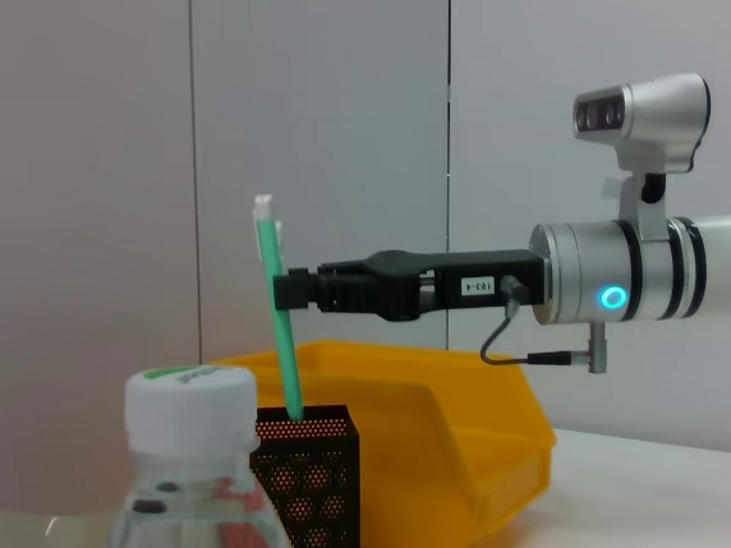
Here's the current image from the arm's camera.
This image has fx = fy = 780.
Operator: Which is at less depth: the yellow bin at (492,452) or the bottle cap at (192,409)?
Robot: bottle cap
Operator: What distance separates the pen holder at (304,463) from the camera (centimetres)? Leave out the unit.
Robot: 40.9
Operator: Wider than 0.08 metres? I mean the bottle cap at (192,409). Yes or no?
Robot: no
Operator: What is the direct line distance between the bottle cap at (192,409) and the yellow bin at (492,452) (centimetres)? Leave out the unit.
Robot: 43.1
